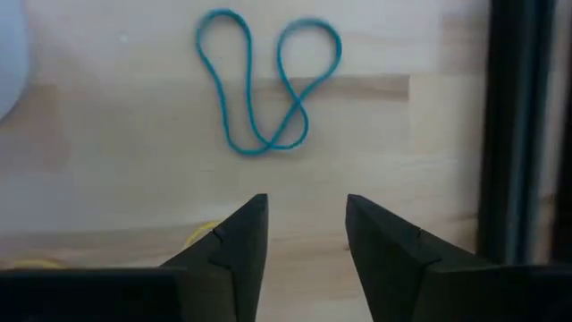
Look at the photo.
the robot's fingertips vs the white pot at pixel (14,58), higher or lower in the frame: lower
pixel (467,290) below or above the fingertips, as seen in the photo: below
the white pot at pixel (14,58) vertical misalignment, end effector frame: up by 5.3 cm
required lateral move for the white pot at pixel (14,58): left
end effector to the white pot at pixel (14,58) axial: 4.7 cm
